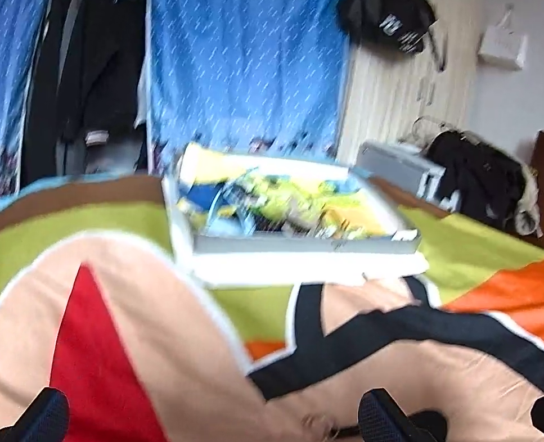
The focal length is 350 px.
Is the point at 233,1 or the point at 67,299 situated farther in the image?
the point at 233,1

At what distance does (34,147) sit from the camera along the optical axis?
90.4 cm

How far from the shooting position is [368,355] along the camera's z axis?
0.352 m

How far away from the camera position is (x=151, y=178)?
0.543 meters

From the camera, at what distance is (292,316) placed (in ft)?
1.203

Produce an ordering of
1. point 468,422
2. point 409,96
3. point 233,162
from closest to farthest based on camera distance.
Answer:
point 468,422 < point 233,162 < point 409,96

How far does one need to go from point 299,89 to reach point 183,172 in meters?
0.709

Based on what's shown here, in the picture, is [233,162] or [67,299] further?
[233,162]

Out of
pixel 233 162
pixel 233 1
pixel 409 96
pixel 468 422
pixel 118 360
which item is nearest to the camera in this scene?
pixel 118 360

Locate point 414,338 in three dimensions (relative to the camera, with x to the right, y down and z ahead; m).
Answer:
(0.182, 0.135, 0.388)

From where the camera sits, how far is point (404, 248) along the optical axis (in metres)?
0.498

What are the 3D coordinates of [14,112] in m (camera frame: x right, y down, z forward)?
(-0.757, -0.386, 0.819)

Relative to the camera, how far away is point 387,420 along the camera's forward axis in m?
0.083

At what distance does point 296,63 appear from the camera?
1.075m

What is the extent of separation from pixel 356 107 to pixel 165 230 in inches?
42.61

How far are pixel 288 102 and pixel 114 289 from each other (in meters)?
0.941

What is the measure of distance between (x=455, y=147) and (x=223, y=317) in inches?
41.41

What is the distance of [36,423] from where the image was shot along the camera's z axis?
64mm

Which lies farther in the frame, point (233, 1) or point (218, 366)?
point (233, 1)

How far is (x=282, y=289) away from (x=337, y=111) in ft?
3.175

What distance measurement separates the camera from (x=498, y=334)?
0.393m

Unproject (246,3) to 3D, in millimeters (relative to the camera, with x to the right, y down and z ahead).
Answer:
(-46, -735, 987)

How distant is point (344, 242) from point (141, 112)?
0.935 metres
